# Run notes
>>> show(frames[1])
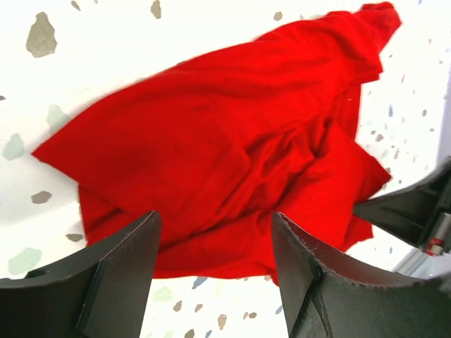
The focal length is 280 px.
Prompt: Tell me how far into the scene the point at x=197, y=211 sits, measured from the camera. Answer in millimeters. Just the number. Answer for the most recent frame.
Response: 225

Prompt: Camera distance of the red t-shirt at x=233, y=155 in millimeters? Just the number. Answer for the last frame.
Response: 230

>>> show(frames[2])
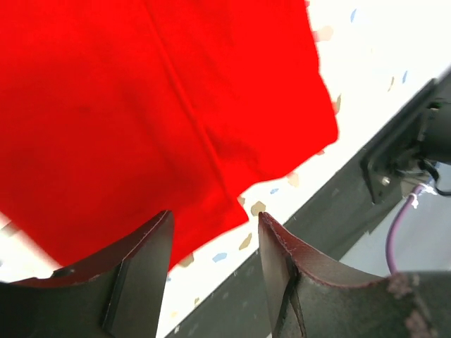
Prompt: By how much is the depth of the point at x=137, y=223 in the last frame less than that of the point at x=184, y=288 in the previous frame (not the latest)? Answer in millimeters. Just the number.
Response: 83

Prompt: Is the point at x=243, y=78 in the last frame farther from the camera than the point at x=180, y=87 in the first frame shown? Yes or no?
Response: no

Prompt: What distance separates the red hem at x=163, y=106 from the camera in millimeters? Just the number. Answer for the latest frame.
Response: 150

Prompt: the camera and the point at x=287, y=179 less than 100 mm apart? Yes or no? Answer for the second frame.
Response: no

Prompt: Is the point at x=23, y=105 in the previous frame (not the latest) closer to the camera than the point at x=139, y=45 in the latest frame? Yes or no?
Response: no

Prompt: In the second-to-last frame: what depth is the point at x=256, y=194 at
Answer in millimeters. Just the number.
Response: 257

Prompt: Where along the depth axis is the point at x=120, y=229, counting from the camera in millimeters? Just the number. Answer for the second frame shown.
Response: 164

